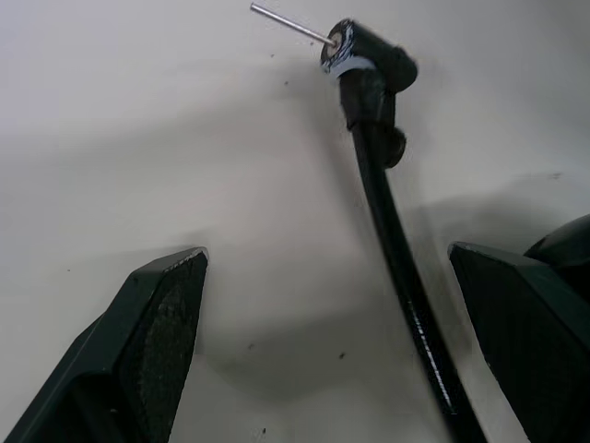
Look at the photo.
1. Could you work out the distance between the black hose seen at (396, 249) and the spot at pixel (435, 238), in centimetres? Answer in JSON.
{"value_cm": 1.7}
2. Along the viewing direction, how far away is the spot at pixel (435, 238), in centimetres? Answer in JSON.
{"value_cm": 10.6}
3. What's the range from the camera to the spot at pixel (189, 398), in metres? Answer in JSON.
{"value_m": 0.087}
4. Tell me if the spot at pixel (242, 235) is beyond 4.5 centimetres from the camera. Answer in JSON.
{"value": true}
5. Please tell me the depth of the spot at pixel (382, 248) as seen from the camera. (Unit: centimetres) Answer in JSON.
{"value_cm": 10.0}
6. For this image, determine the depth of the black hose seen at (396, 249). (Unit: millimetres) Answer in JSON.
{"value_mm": 97}
